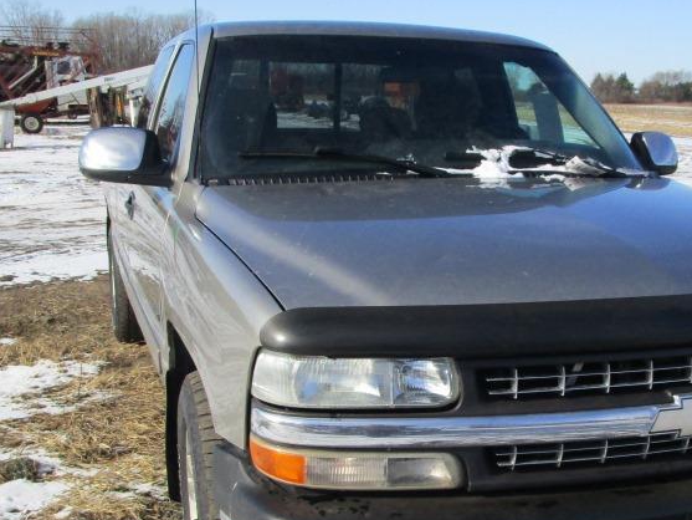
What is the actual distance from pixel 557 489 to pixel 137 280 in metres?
2.66

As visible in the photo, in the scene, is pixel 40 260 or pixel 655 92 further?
pixel 655 92

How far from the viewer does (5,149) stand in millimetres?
21041

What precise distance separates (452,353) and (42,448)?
2766 mm

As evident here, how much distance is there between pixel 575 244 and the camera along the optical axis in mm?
2137

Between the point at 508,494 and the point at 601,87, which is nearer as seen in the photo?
the point at 508,494

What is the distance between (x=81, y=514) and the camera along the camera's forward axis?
3.25m

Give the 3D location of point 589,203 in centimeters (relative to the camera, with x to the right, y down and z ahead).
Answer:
(76, -18, 260)

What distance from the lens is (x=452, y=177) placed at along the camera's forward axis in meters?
2.94

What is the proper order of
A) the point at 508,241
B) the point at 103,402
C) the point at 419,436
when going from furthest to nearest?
the point at 103,402
the point at 508,241
the point at 419,436

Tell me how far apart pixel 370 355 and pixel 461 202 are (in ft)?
3.21

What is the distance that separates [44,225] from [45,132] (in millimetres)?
19296

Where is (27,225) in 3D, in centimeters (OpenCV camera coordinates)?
(-371, -38, 1050)

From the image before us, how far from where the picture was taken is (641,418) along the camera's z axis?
176 centimetres

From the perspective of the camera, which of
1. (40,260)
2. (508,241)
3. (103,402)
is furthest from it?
(40,260)

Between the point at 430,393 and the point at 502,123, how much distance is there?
1820 millimetres

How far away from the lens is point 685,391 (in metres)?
1.81

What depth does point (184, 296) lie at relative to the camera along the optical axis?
8.40 feet

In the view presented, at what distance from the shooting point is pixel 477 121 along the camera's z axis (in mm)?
3262

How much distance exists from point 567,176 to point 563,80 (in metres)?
0.73

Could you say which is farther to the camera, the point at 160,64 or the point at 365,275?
the point at 160,64

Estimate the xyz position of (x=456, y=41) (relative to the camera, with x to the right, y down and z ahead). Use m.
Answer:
(0.46, -0.88, 3.51)

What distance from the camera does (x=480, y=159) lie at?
3.07m
